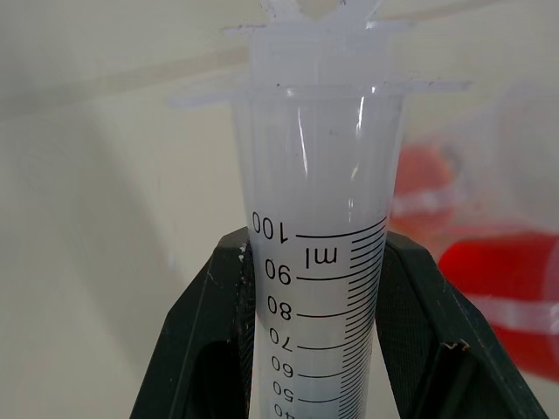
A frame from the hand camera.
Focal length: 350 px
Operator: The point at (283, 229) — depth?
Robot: 7.3 centimetres.
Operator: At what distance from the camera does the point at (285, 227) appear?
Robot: 7.2 centimetres.
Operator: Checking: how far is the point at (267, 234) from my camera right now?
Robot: 7.6 centimetres.
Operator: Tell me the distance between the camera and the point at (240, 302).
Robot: 6.8 centimetres.
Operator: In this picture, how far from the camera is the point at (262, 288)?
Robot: 8.4 centimetres.
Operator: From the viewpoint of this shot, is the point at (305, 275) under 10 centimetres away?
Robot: Yes.
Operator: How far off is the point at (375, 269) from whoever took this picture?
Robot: 7.8 centimetres.
